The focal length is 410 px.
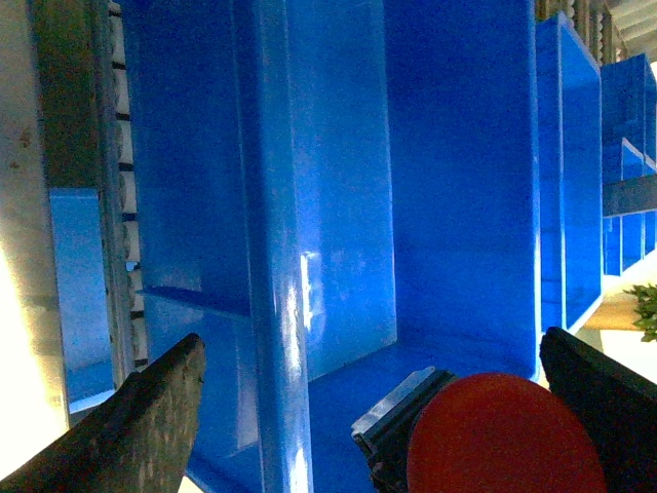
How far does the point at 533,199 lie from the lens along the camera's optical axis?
441mm

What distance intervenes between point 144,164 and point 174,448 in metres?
0.271

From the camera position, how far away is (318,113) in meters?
0.446

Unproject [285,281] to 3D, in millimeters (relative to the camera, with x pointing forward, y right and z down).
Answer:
(171, -18, 13)

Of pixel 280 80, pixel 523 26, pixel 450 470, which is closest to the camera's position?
pixel 450 470

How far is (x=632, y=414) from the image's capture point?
0.229 feet

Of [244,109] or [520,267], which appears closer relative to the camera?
[244,109]

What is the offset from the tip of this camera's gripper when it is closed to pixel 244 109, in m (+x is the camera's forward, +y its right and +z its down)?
(0.063, -0.043, -0.079)

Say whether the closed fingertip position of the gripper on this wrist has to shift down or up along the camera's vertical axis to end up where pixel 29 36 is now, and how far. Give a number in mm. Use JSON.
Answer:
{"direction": "up", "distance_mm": 151}

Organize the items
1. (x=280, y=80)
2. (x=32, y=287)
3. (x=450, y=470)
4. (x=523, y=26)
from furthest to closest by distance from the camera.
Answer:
(x=523, y=26) → (x=32, y=287) → (x=280, y=80) → (x=450, y=470)

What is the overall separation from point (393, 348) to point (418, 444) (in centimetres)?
47.2

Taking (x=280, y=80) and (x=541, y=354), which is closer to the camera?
(x=541, y=354)

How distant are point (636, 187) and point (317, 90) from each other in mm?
810

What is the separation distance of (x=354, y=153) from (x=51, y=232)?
32.9cm

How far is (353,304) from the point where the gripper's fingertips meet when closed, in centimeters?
39.6

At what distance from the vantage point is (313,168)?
0.443m

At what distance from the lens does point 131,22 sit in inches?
11.78

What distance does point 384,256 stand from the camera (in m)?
0.537

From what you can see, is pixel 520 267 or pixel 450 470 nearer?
pixel 450 470

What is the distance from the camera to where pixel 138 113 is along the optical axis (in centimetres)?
30.5

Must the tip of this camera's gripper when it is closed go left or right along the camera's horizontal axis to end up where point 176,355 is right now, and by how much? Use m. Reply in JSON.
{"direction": "left", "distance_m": 0.042}

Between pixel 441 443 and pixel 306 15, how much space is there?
1.490 feet

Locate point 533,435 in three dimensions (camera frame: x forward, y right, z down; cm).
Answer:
(7.4, 3.7, 3.4)

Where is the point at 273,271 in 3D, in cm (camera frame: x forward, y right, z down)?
(16.7, -2.2, 0.8)

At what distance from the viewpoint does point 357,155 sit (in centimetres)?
49.5

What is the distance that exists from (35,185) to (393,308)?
1.383ft

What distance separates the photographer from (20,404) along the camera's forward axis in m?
0.246
